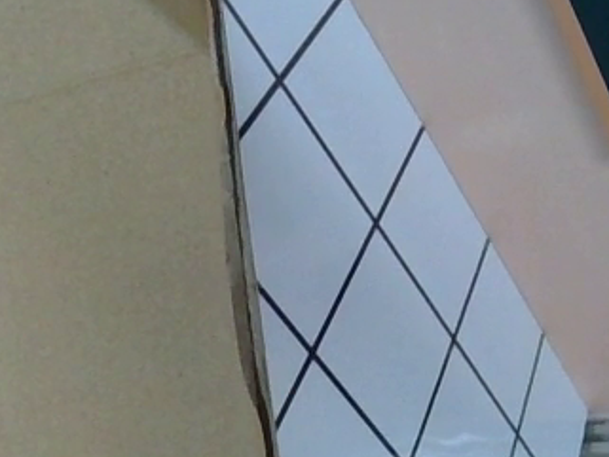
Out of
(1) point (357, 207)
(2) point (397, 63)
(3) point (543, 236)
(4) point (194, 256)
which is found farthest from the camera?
(3) point (543, 236)

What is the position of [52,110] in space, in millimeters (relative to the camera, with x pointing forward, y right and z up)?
(148, -50, 23)

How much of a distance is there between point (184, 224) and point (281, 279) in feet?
0.732

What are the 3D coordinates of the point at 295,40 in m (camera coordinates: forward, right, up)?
(0.414, -0.006, 0.099)

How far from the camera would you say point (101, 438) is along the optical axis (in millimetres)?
145

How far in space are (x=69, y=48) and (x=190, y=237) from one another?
0.142ft

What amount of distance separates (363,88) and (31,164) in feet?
1.071

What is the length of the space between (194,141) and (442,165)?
0.387 metres

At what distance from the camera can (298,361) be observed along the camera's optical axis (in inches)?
14.27

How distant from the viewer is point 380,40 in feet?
1.558

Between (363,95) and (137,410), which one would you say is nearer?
(137,410)

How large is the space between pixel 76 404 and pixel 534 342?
0.479 metres

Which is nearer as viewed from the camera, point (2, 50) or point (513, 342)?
point (2, 50)

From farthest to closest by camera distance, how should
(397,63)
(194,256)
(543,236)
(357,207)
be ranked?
(543,236) > (397,63) > (357,207) > (194,256)

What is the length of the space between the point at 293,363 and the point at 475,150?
216 millimetres

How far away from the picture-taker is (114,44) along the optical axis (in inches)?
5.66

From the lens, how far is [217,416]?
141 millimetres

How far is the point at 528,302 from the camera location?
569mm

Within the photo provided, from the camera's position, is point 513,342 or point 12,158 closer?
point 12,158

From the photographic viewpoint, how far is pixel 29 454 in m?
0.148

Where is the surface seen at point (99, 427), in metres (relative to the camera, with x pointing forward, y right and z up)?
(0.145, -0.041, -0.040)

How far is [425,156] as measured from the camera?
0.497 meters

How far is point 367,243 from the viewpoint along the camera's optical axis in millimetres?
427
